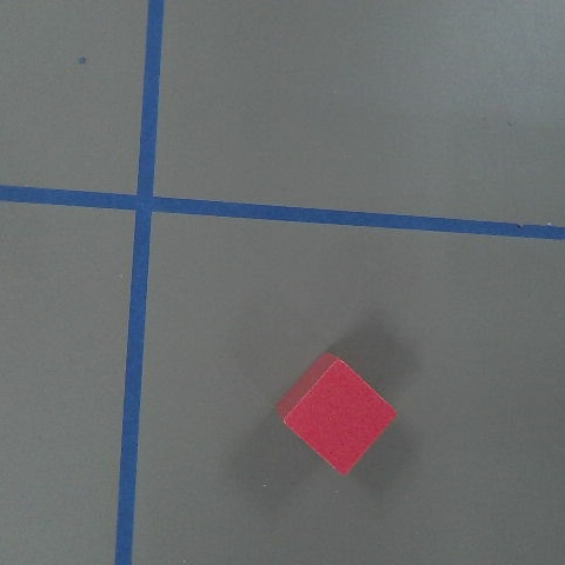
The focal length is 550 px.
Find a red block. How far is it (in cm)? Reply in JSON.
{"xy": [332, 409], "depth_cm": 32.3}
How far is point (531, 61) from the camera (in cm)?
41.5
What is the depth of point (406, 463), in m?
0.380
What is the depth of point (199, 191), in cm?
36.3
